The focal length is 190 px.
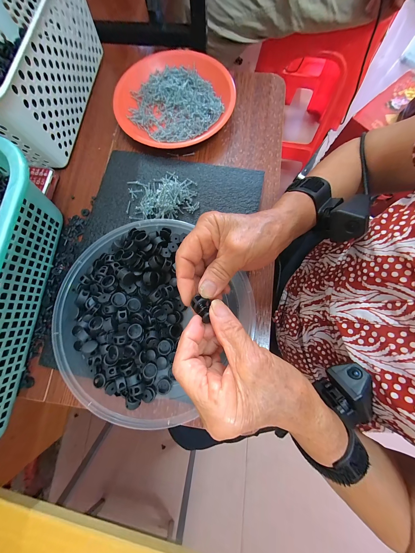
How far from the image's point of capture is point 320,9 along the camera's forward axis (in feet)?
1.334

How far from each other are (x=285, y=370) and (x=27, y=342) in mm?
315

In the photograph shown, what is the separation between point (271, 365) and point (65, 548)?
334mm

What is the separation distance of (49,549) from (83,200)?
1.458ft

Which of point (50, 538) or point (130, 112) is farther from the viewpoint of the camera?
point (130, 112)

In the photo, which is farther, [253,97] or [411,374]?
[253,97]

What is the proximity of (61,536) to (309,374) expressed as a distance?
36.2cm

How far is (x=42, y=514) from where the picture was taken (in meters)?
0.223

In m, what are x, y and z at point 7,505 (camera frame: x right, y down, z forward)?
(-0.239, 0.273, 0.226)

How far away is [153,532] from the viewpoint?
0.632 m

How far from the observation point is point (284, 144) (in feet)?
2.409

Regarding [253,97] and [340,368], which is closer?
[340,368]

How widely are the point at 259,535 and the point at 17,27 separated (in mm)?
1658

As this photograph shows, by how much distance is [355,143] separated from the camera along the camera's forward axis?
246 mm

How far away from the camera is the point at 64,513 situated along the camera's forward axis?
228 mm

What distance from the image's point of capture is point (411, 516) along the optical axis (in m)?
0.159

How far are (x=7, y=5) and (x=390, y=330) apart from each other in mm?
745

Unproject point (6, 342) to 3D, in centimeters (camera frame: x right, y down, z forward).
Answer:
(-23.2, 7.6, 21.8)

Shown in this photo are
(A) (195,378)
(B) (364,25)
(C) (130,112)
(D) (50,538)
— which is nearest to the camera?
(A) (195,378)

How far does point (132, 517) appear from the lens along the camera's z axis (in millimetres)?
653

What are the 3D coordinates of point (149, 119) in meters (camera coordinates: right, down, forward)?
(-0.099, -0.266, 0.322)

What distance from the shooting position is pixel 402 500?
16.5cm

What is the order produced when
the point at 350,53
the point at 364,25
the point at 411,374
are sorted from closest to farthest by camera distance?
the point at 411,374 → the point at 364,25 → the point at 350,53
